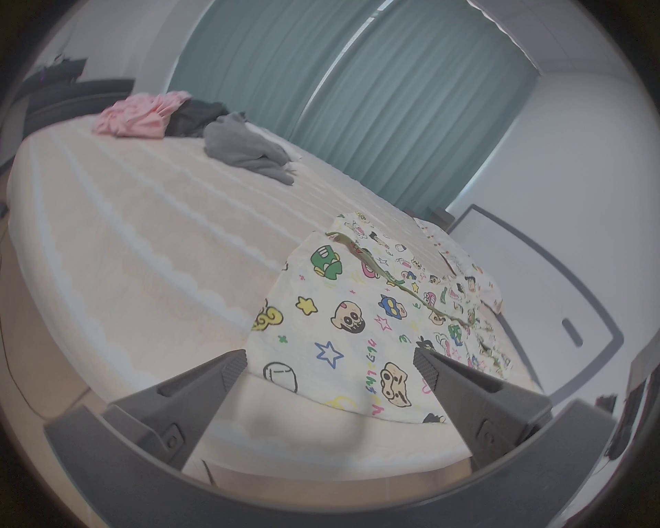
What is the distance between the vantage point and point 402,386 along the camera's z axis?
0.504 ft

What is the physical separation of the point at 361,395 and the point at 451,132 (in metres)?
1.971

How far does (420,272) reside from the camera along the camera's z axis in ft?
1.366

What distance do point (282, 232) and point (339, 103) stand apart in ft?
5.119

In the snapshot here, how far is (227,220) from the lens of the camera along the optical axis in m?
0.205

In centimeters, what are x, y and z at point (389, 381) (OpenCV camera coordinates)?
(6.1, 11.7, 15.2)

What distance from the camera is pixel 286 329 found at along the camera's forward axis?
0.142m

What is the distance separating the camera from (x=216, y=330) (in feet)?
0.366

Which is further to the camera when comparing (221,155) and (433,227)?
(433,227)

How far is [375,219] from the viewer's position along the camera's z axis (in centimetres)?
60.4

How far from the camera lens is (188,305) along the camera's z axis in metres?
0.111

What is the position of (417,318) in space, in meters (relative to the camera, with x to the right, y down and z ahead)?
(0.146, 0.090, 0.268)

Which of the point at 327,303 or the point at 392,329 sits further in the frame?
the point at 392,329

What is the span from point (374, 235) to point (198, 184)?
0.396 metres

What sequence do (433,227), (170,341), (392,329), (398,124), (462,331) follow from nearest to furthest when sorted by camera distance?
(170,341) → (392,329) → (462,331) → (433,227) → (398,124)

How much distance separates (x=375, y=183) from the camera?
4.976ft

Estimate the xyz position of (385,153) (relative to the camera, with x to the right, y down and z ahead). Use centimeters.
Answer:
(49.1, -95.9, 135.6)

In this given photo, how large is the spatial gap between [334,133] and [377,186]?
0.598 meters

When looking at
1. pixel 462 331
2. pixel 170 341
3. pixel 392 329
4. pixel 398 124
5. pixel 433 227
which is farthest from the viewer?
pixel 398 124

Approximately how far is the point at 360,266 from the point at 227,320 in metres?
0.200

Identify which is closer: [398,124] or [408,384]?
[408,384]

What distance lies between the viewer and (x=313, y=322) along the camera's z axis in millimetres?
161

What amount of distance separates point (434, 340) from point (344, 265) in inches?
7.27
